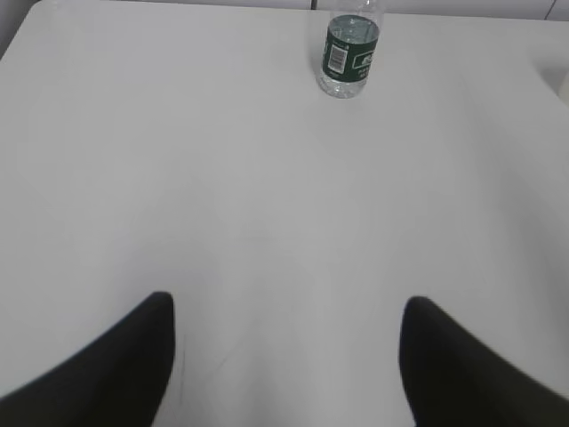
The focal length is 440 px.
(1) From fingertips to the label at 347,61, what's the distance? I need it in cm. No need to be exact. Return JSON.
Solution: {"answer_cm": 44}
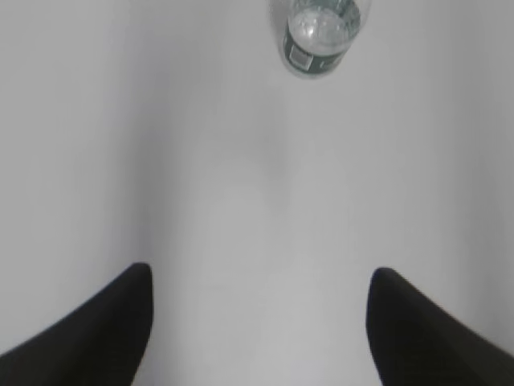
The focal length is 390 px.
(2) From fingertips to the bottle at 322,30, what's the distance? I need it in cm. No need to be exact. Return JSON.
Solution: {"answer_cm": 28}
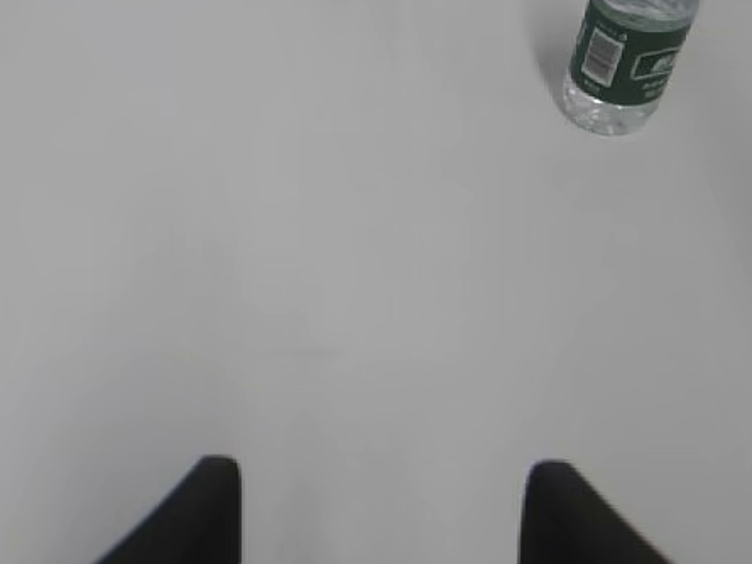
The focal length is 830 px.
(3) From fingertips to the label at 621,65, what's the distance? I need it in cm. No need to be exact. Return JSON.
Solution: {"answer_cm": 40}
